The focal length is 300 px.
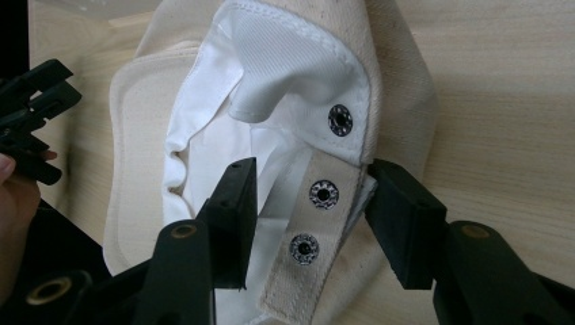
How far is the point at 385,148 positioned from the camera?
0.309 ft

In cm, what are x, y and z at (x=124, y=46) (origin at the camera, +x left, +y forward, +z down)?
(15.9, 28.6, -11.3)

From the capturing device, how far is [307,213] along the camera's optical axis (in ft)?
0.319

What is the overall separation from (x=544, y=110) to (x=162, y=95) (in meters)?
0.232

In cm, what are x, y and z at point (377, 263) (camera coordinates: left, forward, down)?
(-4.4, 14.3, 4.9)

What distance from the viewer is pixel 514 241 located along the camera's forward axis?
11.3 centimetres

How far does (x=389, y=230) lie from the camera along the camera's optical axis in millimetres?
78

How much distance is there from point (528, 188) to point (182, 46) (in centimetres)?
21.0

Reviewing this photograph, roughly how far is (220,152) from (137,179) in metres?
0.125

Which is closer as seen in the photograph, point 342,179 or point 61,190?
point 342,179

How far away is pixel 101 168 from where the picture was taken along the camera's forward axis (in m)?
0.331

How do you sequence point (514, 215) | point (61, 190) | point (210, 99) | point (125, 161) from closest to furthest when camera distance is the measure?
point (514, 215) → point (210, 99) → point (125, 161) → point (61, 190)

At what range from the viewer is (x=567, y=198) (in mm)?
103

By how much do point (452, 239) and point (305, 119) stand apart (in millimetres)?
54

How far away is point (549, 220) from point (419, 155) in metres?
0.058

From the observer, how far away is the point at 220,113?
20.2 centimetres

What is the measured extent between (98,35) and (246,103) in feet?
1.076

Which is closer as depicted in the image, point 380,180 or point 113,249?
point 380,180

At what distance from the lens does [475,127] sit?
0.386 ft

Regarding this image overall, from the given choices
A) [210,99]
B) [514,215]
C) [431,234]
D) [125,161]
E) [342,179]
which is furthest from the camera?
[125,161]

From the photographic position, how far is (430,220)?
0.068 metres

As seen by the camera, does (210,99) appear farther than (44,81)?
No

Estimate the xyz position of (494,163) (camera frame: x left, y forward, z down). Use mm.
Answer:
(-81, 115, 0)
